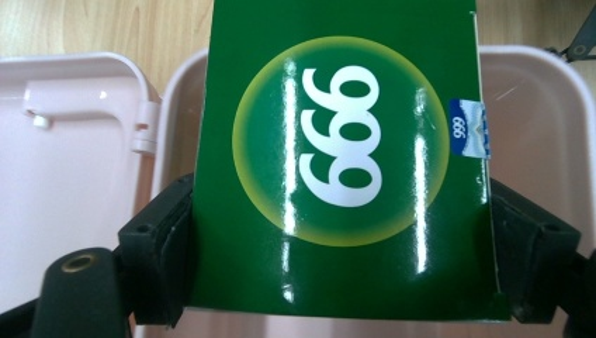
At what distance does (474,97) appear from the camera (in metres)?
0.08

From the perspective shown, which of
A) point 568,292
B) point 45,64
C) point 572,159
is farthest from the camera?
point 45,64

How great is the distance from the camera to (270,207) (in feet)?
0.26

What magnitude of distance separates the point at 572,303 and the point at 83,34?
0.36 meters

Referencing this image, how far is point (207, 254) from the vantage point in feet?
0.26

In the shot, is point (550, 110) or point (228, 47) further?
point (550, 110)

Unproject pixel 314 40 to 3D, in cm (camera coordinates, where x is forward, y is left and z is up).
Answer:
(8.4, -0.4, 3.6)

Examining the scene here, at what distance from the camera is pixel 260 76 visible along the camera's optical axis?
83 millimetres

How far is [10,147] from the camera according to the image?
0.16 m

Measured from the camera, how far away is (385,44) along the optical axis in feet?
0.28

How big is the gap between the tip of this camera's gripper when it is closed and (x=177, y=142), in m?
0.06

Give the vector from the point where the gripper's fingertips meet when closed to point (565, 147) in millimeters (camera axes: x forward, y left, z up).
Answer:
(3, -93, 16)

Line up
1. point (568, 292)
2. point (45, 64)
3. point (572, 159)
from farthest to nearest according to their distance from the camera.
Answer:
1. point (45, 64)
2. point (572, 159)
3. point (568, 292)

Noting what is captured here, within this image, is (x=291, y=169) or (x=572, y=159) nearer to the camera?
(x=291, y=169)

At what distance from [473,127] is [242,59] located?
6.5cm

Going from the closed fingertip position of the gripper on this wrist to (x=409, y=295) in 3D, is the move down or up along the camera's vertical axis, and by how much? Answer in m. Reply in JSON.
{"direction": "down", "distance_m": 0.023}

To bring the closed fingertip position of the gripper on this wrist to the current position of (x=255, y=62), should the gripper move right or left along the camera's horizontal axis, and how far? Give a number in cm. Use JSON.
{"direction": "left", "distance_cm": 2.2}

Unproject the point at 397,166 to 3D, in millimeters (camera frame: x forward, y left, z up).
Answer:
(79, -26, 1)

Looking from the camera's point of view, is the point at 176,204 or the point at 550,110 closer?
the point at 176,204

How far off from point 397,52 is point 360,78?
13 mm

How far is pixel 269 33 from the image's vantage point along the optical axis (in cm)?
8.5

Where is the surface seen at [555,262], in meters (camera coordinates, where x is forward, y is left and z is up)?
(0.065, -0.055, -0.020)

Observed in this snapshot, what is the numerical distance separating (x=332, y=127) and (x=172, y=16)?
25.7 cm

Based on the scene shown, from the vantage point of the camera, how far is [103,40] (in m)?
0.27

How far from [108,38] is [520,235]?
0.33 meters

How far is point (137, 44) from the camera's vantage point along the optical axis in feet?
0.88

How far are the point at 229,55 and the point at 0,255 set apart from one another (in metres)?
0.17
